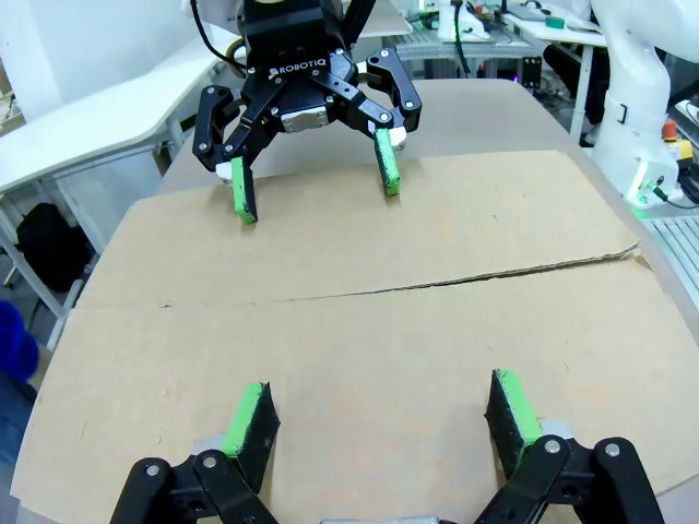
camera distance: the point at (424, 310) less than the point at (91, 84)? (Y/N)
Y

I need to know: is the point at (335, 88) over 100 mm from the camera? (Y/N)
Y

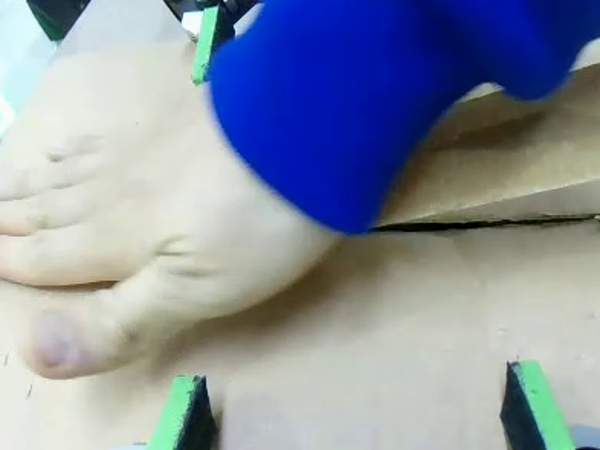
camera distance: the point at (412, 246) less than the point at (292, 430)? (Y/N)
N

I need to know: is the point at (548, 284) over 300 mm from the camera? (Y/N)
N

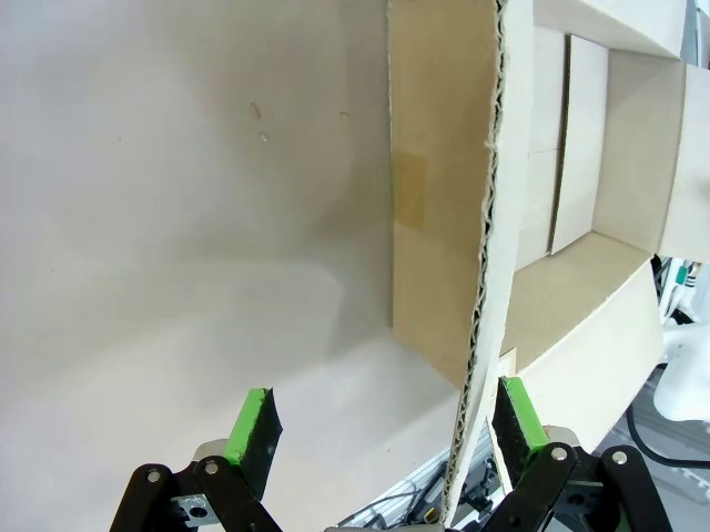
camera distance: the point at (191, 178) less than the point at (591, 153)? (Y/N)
Y

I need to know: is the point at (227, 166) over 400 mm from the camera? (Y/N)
N

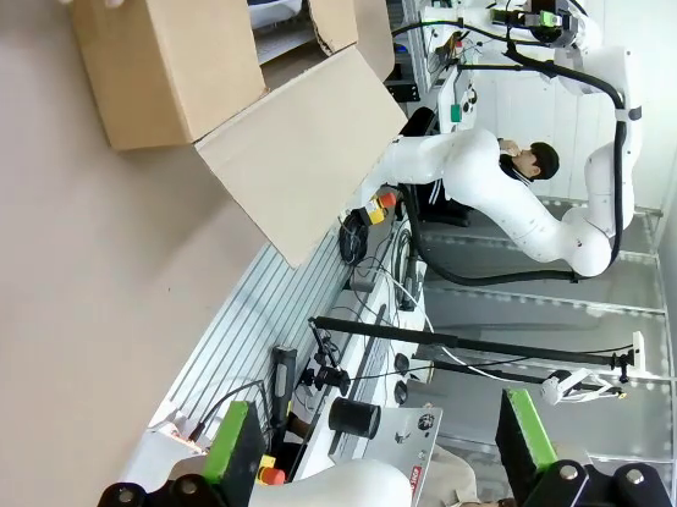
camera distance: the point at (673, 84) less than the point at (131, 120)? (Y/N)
N

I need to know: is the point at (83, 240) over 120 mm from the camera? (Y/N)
Y

